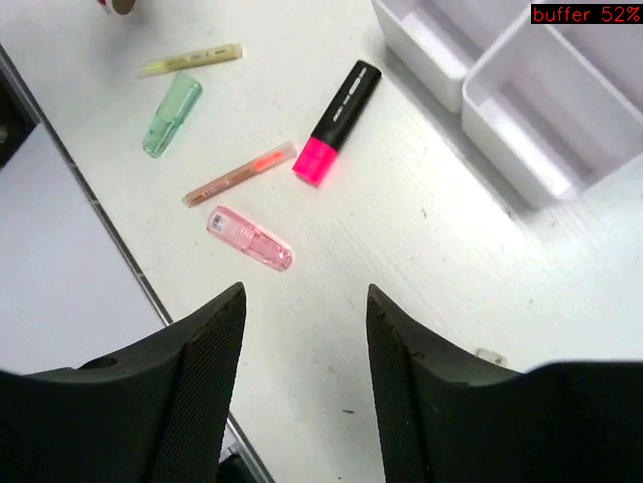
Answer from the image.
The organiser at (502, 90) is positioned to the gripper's right.
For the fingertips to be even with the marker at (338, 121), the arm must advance 198 mm.
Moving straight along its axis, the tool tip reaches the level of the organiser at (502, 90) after 190 mm.
